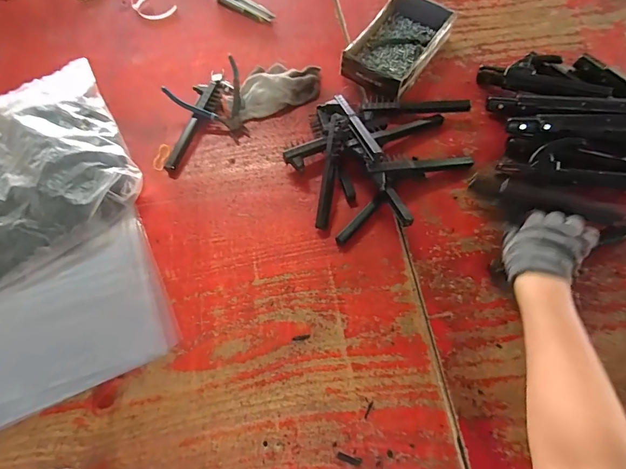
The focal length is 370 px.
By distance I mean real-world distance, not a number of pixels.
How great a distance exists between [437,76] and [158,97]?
0.511 meters

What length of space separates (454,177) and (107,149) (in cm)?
55.0

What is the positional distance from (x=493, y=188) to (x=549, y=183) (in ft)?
0.314

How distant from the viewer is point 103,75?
0.700m

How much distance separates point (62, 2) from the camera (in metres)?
0.792

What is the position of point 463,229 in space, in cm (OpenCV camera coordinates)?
(22.6, -0.8, 55.5)

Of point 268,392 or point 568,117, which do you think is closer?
point 268,392

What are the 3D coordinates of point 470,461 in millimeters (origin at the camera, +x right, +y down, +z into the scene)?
(191, 275, 448)

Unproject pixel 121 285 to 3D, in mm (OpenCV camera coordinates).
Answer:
(-279, 75, 537)

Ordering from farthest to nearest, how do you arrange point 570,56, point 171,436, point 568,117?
point 570,56
point 568,117
point 171,436

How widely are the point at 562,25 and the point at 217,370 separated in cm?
86.4

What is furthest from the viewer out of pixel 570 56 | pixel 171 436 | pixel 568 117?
pixel 570 56

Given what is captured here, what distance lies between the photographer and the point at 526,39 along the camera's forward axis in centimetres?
69.7

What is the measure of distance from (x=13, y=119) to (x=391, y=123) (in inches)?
24.00

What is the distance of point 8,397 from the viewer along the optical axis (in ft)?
1.580

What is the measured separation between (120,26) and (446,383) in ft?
2.921

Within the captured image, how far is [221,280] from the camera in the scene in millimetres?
539

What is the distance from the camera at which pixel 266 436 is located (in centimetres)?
45.9

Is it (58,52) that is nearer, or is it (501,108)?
(501,108)

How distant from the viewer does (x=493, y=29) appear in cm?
71.0

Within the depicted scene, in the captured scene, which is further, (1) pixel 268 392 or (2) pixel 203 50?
(2) pixel 203 50

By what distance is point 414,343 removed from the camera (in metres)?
0.495

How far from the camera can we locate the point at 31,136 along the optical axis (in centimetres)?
57.8
